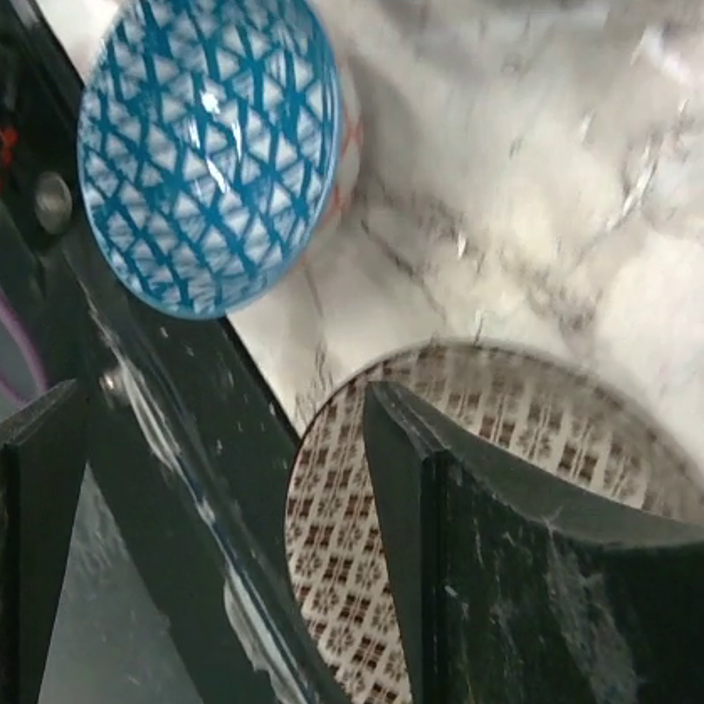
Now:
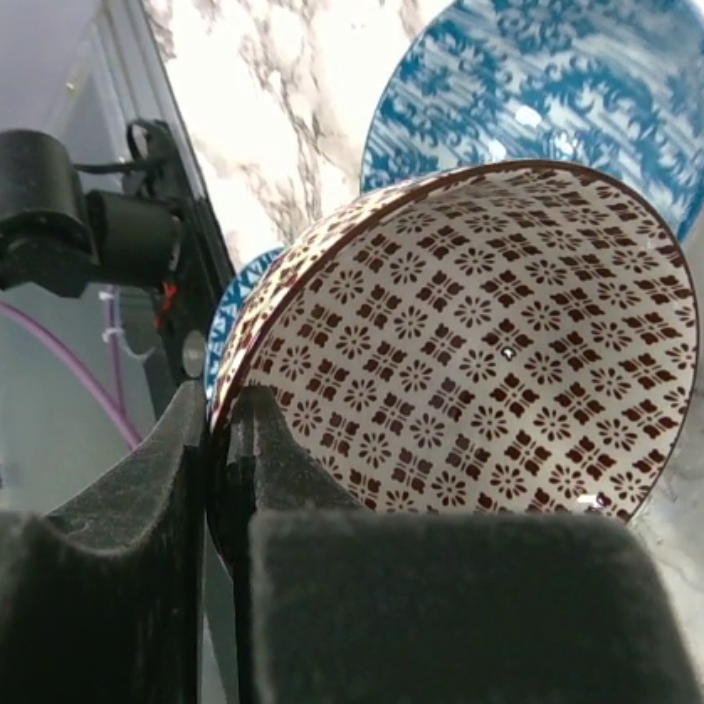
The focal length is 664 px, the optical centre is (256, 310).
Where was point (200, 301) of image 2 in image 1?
[51, 139]
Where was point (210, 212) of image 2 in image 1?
[49, 36]
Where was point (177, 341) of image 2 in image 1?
[25, 200]
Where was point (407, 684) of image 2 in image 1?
on the gripper
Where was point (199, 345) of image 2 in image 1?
[58, 187]
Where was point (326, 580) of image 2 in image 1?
on the gripper
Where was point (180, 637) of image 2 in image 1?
on the gripper
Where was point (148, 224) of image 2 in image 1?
out of view
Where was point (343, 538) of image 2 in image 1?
on the gripper
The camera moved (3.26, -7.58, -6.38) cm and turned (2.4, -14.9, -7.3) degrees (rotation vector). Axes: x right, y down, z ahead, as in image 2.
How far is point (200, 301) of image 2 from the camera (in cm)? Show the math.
Match in image 1: (51, 139)
Lens distortion: small
Without the rotation = (51, 139) rotated by (-2.4, 14.9, 7.3) degrees = (251, 162)
Parallax in y = 162 - 301 = -139 px
Pixels from centre = 162 - 310 = -148 px
Depth = (focal length × move down - pixels from centre × move ahead) / parallax = (664 × (-7.58) - (-148) × (-6.38)) / (-139) = (-5033.12 - 944.24) / (-139) = -5977.36 / (-139) = 43.0 cm
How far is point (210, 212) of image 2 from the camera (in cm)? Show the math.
Match in image 1: (49, 36)
Lens distortion: small
Without the rotation = (49, 36) rotated by (-2.4, 14.9, 7.3) degrees = (262, 66)
Parallax in y = 66 - 212 = -146 px
Pixels from centre = 66 - 310 = -244 px
Depth = (focal length × move down - pixels from centre × move ahead) / parallax = (664 × (-7.58) - (-244) × (-6.38)) / (-146) = (-5033.12 - 1556.72) / (-146) = -6589.84 / (-146) = 45.1 cm
